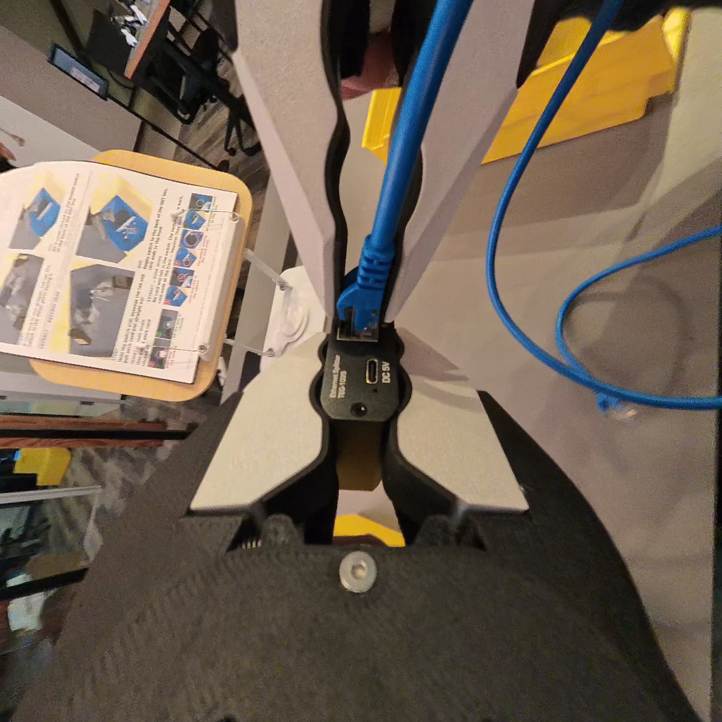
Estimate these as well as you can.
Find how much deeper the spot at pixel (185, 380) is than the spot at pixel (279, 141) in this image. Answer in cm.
about 33.8cm
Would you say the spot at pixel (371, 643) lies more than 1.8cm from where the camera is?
yes
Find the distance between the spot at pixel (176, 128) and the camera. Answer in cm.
about 425.4cm
